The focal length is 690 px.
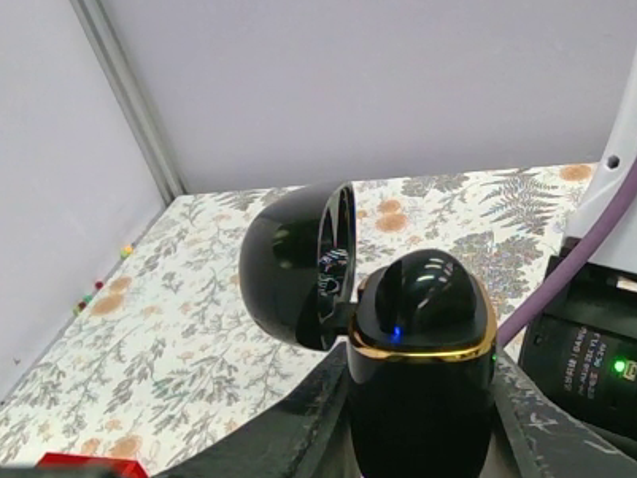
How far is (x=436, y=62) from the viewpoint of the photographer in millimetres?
862

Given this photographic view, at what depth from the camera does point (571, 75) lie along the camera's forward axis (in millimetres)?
818

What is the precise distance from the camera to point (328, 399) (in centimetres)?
10.7

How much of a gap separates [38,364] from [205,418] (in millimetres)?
254

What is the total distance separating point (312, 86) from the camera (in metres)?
0.932

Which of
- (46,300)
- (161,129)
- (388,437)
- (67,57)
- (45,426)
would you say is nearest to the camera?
(388,437)

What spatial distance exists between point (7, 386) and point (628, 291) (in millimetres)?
717

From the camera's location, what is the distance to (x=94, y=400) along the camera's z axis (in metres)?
0.717

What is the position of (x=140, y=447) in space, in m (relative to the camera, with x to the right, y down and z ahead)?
(-0.158, 0.189, 0.642)

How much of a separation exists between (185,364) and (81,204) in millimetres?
310

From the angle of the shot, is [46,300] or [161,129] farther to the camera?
[161,129]

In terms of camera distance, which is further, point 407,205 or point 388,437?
point 407,205

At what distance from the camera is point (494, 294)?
67.4 centimetres

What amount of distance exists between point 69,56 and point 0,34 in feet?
0.344

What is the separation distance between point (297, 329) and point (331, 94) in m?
0.855

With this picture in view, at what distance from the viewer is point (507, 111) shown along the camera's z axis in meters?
0.868

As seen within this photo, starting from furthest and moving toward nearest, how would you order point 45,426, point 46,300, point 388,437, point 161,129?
point 161,129 → point 46,300 → point 45,426 → point 388,437

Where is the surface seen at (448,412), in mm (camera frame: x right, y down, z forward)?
(19, 25, 95)

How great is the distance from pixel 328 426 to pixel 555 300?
19.6 centimetres

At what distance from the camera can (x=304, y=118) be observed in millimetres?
962

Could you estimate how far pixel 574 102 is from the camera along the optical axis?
0.835 m

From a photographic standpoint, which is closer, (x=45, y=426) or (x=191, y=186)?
(x=45, y=426)

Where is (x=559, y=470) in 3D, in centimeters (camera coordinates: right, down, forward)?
(2.8, 2.7, 7.6)
